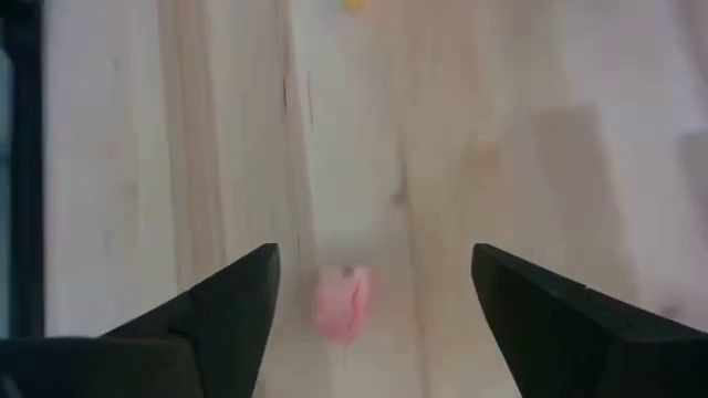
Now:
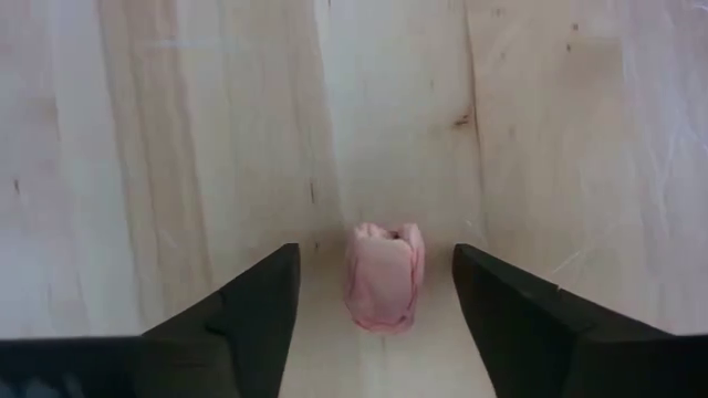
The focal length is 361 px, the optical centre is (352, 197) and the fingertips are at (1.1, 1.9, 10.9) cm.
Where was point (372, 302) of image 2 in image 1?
[328, 317]
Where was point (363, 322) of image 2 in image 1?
[322, 330]
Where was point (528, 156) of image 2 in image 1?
[442, 222]
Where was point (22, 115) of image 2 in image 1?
[113, 191]
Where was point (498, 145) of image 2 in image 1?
[423, 214]
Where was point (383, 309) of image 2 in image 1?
[336, 322]
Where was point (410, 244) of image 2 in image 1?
[353, 279]
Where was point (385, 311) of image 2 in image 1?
[337, 323]
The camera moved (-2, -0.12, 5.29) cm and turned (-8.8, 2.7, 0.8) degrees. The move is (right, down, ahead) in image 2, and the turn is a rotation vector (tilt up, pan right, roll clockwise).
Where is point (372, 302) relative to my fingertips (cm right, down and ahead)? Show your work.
Match in image 1: (328, 317)
Lens distortion: small
Corrected for the turn = (328, 317) rotated by (8.8, -2.7, -0.8) degrees = (313, 259)
Disparity in x = 313 - 372 = -59 px
Pixels from centre = 313 - 352 = -39 px
Depth = (focal length * move right - pixels from centre * move ahead) / disparity = (361 * (-2) - (-39) * 5.29) / (-59) = (-722 - (-206.31)) / (-59) = -515.69 / (-59) = 8.7 cm
Right of the camera = (x - centre x) * depth / focal length = (372 - 352) * 8.7 / 361 = 0.5 cm
Down from the camera = (y - centre y) * depth / focal length = (302 - 197) * 8.7 / 361 = 2.5 cm
Offset = (right, down, depth) - fingertips = (0.5, 2.5, 8.7) - (1.1, 1.9, 10.9) = (-0.6, 0.6, -2.2) cm
Between the fingers? yes
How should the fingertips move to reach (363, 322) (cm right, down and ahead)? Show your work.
Match in image 1: (322, 330)
Lens distortion: small
Corrected for the turn = (322, 330) rotated by (8.8, -2.7, -0.8) degrees = (308, 271)
Disparity in x = 308 - 363 = -55 px
Pixels from centre = 308 - 352 = -44 px
Depth = (focal length * move right - pixels from centre * move ahead) / disparity = (361 * (-2) - (-44) * 5.29) / (-55) = (-722 - (-232.76)) / (-55) = -489.24 / (-55) = 8.9 cm
Right of the camera = (x - centre x) * depth / focal length = (363 - 352) * 8.9 / 361 = 0.3 cm
Down from the camera = (y - centre y) * depth / focal length = (322 - 197) * 8.9 / 361 = 3.1 cm
Offset = (right, down, depth) - fingertips = (0.3, 3.1, 8.9) - (1.1, 1.9, 10.9) = (-0.8, 1.2, -2.0) cm
Between the fingers? yes
